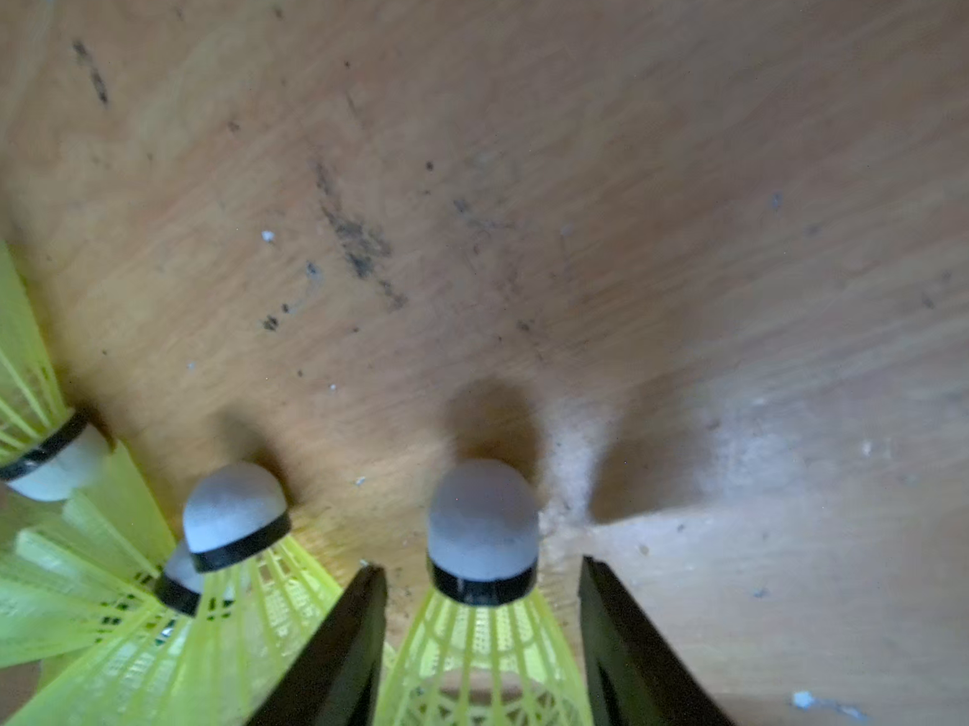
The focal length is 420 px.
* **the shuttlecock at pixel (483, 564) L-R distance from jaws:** right 0.003 m
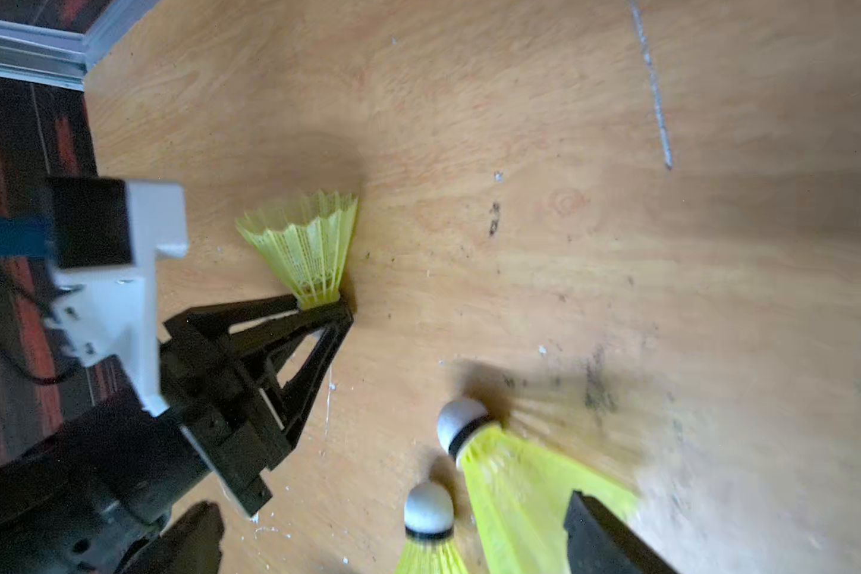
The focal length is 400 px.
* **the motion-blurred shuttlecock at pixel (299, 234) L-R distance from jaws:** left 0.044 m
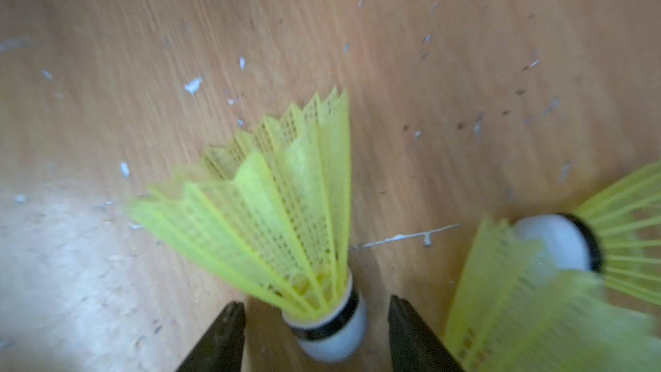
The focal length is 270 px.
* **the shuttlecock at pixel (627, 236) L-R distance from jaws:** right 0.125 m
